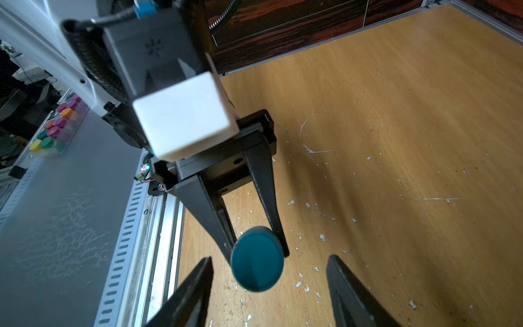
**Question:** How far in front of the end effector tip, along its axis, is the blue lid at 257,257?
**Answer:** 1 centimeter

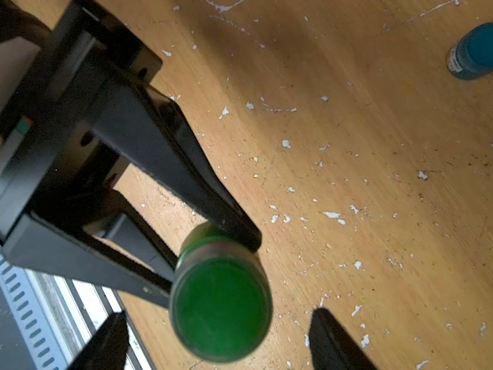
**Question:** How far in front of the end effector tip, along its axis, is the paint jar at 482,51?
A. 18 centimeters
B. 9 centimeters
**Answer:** A

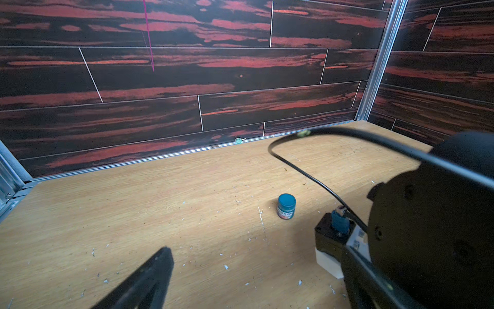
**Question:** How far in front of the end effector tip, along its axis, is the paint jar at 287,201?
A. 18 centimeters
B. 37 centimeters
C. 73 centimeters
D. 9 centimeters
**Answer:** A

